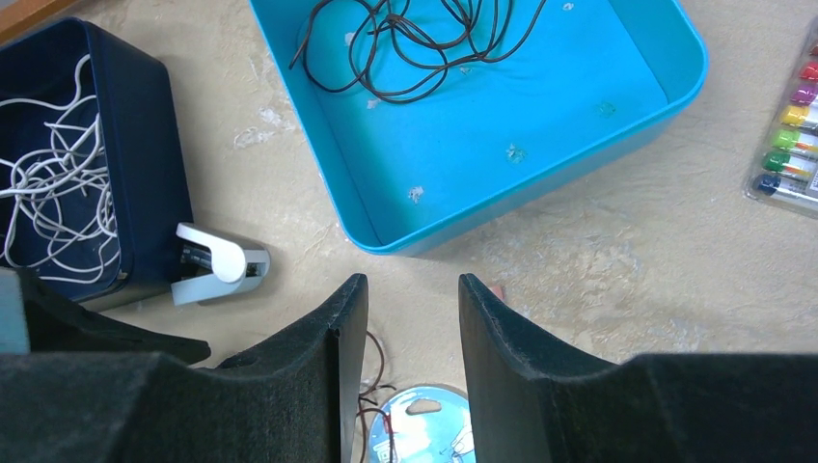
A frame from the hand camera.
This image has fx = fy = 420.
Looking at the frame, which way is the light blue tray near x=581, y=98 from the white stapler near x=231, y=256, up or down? up
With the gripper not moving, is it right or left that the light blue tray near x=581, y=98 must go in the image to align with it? left
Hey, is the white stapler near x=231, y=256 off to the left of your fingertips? yep
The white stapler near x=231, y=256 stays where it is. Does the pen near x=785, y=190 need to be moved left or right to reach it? left
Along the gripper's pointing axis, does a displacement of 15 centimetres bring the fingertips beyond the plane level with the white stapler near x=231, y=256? yep
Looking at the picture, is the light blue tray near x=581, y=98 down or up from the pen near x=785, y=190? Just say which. up
